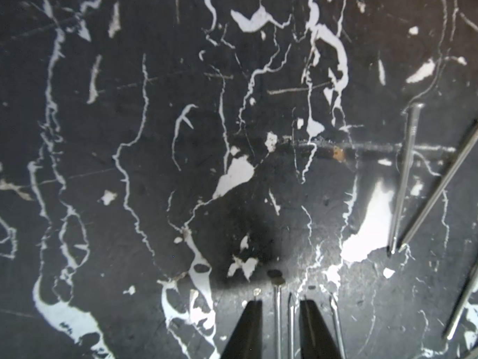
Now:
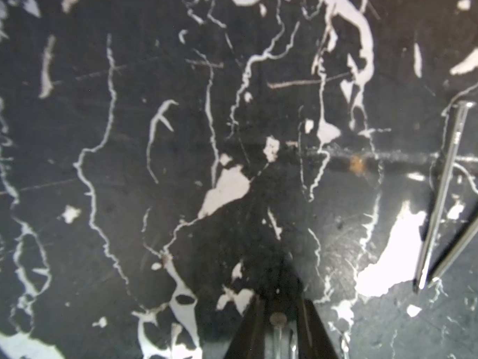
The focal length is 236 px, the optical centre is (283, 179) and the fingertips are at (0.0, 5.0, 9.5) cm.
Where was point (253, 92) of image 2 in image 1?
[256, 98]
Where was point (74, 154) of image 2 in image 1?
[113, 148]
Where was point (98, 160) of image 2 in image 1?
[132, 152]
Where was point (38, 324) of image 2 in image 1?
[76, 293]
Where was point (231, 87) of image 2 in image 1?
[239, 94]
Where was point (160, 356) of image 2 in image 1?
[179, 318]
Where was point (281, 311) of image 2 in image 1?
[281, 275]
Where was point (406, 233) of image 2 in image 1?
[379, 208]
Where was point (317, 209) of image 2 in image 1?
[308, 189]
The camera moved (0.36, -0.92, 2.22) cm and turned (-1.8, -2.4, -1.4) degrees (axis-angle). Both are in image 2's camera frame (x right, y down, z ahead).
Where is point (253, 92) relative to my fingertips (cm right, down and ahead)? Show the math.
In image 1: (256, 98)
Lens distortion: small
Without the rotation = (256, 98) rotated by (1.8, 2.4, 1.4) degrees = (268, 89)
Shift in x = 268 - 253 = 15 px
Pixels from centre = 268 - 283 = -15 px
Depth = (focal length · move right - pixels from centre · move ahead) / shift = (236 · 0.36 - (-15) · 2.22) / 15 = (84.96 - (-33.3)) / 15 = 118.26 / 15 = 7.9 cm
Right of the camera ≈ -1.0 cm
Down from the camera ≈ -2.7 cm
From the fingertips = (right, down, depth) - fingertips = (-1.0, -2.7, 7.9) - (0.0, 5.0, 9.5) = (-1.0, -7.7, -1.6) cm
Would the fingertips close on that exact spot? no
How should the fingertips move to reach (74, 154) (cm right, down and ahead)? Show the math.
In image 1: (113, 148)
Lens distortion: small
Without the rotation = (113, 148) rotated by (1.8, 2.4, 1.4) degrees = (128, 137)
Shift in x = 128 - 74 = 54 px
Pixels from centre = 128 - 283 = -155 px
Depth = (focal length · move right - pixels from centre · move ahead) / shift = (236 · 0.36 - (-155) · 2.22) / 54 = (84.96 - (-344.1)) / 54 = 429.06 / 54 = 7.9 cm
Right of the camera = (x - centre x) · depth / focal length = (74 - 283) · 7.9 / 236 = -7.0 cm
Down from the camera = (y - centre y) · depth / focal length = (154 - 179) · 7.9 / 236 = -0.8 cm
From the fingertips = (right, down, depth) - fingertips = (-7.0, -0.8, 7.9) - (0.0, 5.0, 9.5) = (-7.0, -5.8, -1.6) cm
Would the fingertips close on that exact spot? no
